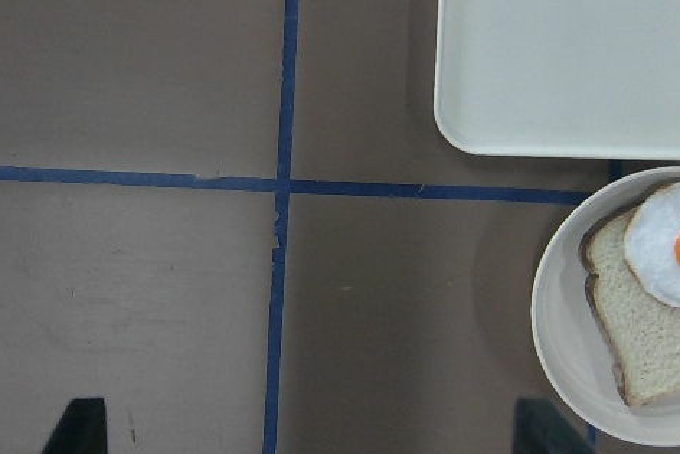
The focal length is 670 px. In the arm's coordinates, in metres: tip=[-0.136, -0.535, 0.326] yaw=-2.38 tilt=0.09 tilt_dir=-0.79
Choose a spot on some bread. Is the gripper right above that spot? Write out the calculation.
Bread: pixel (657, 339)
Going straight down, the gripper lands at: (275, 242)
Gap right in the picture ≈ 0.269 m
Gap up in the picture ≈ -0.073 m
Picture right, in the arm's axes = (cos(yaw), sin(yaw)) = (cos(-2.38), sin(-2.38)) = (-0.724, -0.690)
Picture up, in the arm's axes = (-sin(yaw), cos(yaw)) = (0.690, -0.724)
Move = gap right × picture right + gap up × picture up = 0.269 × (-0.724, -0.690) + (-0.073) × (0.690, -0.724) = (-0.245, -0.133) m
Target = tip + move = (-0.136, -0.535) + (-0.245, -0.133) = (-0.381, -0.668) m
Distance to move = √((-0.245)² + (-0.133)²) = 0.279 m
Lined up (within 0.02 m)? 0.279 ≥ 0.02, so no
